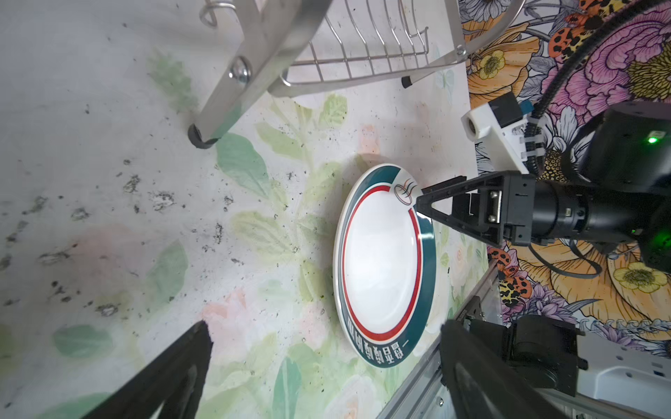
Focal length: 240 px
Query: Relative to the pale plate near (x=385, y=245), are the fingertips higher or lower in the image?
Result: lower
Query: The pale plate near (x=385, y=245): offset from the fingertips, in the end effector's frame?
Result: 2.7in to the right, 3.2in down, 6.6in forward
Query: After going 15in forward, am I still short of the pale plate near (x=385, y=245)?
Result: nope
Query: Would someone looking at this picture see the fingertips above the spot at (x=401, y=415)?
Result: yep
